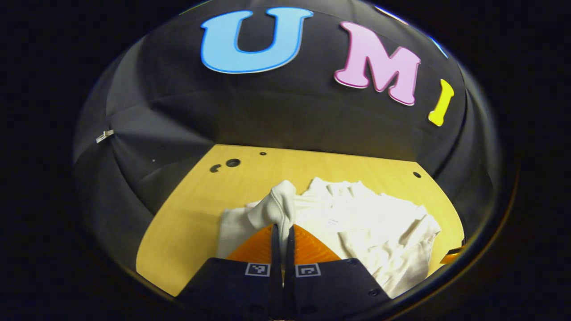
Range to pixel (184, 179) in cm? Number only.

38.5

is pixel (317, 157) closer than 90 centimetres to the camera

yes

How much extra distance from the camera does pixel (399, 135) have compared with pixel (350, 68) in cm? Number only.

15.9

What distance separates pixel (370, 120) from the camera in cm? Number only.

42.1

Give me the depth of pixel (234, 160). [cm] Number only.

50.0

